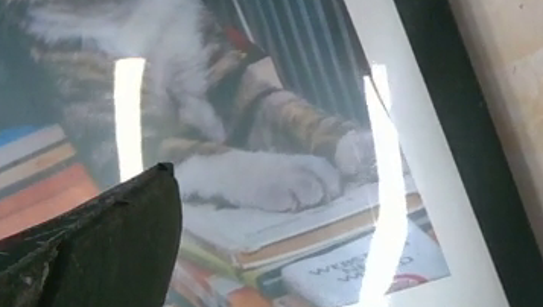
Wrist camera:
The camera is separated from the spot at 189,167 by 34.0 centimetres.
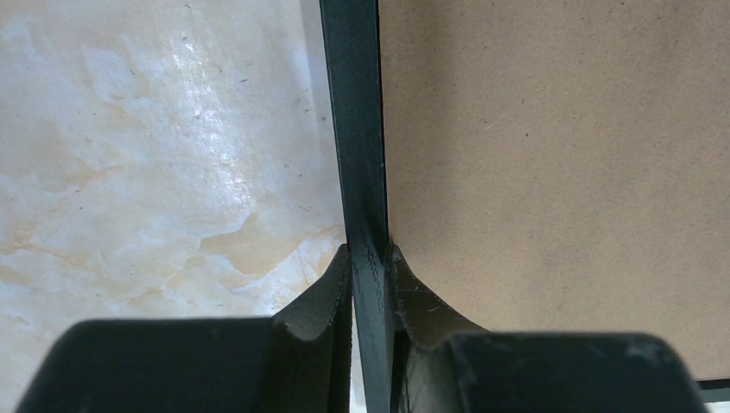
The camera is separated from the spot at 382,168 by 13.5 centimetres.
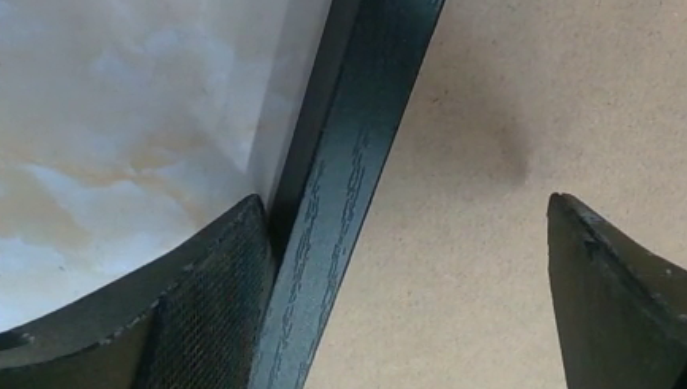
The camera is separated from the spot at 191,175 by 14.6 centimetres.
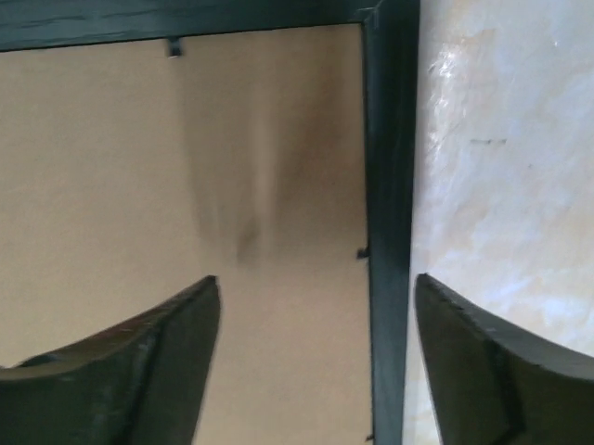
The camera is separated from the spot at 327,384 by 21.5 centimetres.
